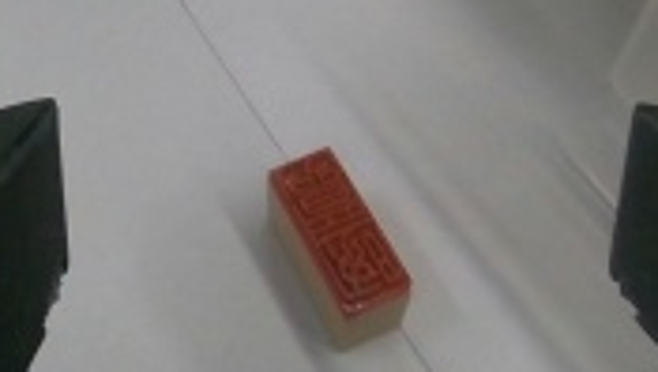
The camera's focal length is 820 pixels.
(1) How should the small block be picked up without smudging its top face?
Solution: Grip it by its sides.
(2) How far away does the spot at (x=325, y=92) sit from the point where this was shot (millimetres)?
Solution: 213
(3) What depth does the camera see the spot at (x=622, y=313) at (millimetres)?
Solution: 187
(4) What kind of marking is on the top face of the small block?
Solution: It has a carved, maze-like pattern of lines, like the characters on a seal.
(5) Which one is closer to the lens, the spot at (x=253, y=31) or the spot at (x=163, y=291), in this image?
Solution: spot at (x=163, y=291)
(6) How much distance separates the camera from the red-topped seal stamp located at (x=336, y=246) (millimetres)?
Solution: 164
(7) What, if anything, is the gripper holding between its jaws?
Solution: The gripper isn't holding anything; its jaws are open.
